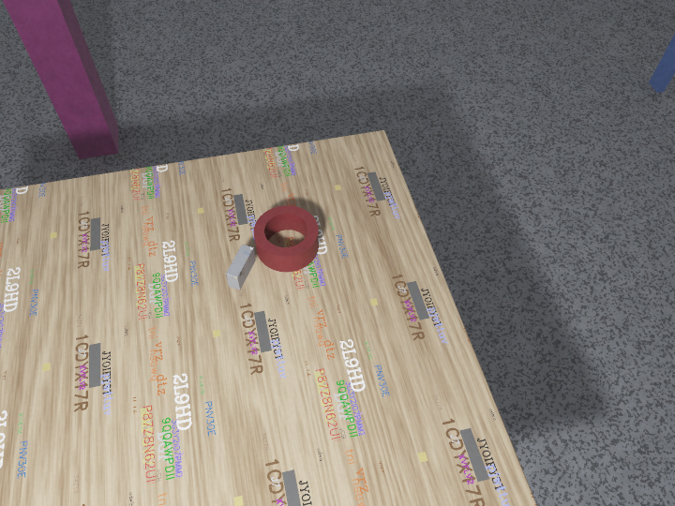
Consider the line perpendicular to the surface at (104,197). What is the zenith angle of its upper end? about 0°
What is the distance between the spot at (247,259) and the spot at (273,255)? about 5 centimeters
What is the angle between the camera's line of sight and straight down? about 36°
